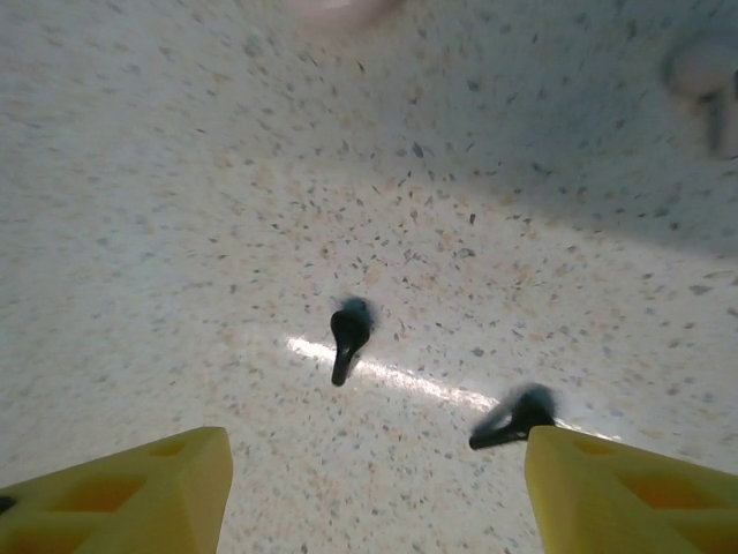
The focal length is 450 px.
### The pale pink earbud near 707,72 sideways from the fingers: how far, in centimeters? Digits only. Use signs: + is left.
-8.9

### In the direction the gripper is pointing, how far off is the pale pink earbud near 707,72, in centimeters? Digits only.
6.6

